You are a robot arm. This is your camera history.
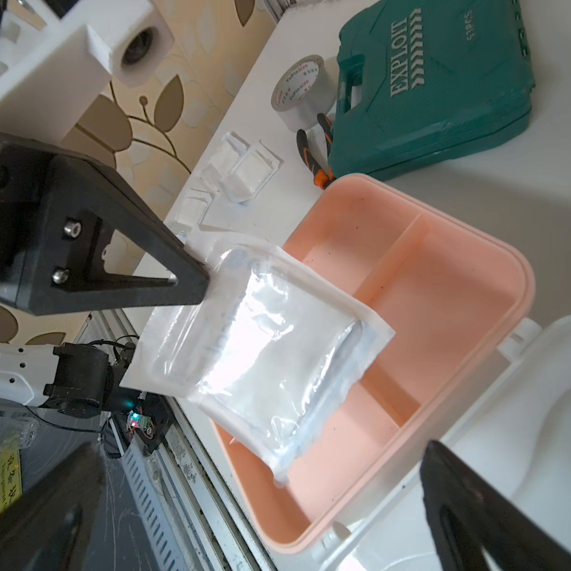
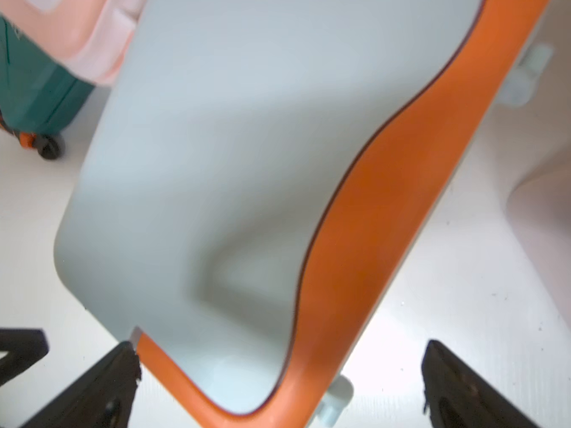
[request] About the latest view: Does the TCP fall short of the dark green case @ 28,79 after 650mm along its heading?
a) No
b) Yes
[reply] a
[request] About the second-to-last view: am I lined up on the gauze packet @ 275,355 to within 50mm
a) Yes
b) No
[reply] a
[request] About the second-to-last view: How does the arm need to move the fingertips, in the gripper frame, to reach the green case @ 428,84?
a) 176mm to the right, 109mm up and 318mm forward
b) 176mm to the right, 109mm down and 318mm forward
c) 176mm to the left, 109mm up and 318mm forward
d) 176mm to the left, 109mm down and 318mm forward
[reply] a
